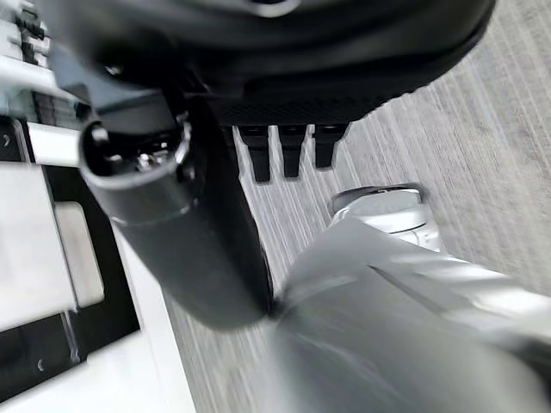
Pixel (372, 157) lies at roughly 613 mm from the camera.
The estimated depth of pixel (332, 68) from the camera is 56 mm.
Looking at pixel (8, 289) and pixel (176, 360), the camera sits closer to pixel (8, 289).
